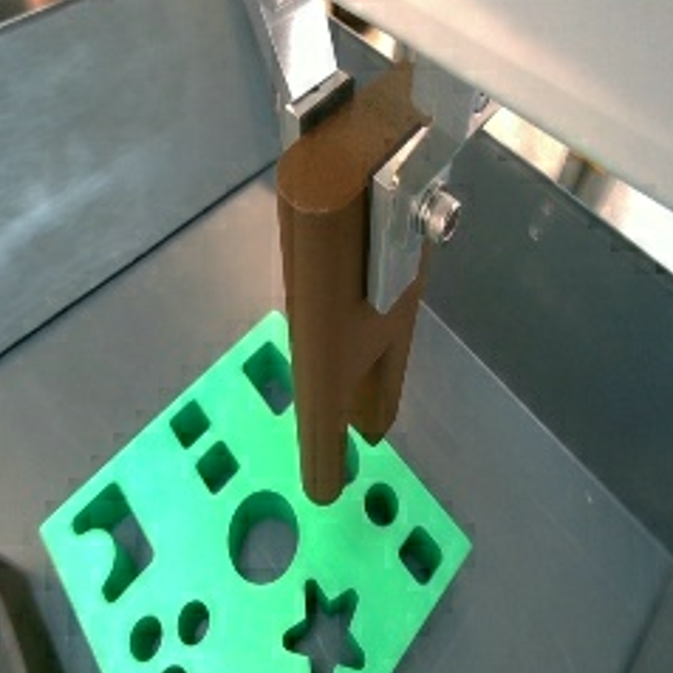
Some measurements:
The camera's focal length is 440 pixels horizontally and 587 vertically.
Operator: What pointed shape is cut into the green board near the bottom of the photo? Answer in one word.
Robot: Star
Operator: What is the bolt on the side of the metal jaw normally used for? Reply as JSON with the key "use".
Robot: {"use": "fastening parts together"}
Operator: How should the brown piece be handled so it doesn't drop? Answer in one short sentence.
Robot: Keep it gripped firmly from both sides until it is safely set down.
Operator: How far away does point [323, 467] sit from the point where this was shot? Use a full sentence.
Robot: In this image, the depth of point [323, 467] is roughly 197 mm.
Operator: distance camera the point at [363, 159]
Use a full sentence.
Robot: Along the camera's viewing axis, the point at [363, 159] is 115 mm out.
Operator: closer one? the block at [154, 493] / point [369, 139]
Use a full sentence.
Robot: For the block at [154, 493] versus point [369, 139], closer to the camera is point [369, 139].
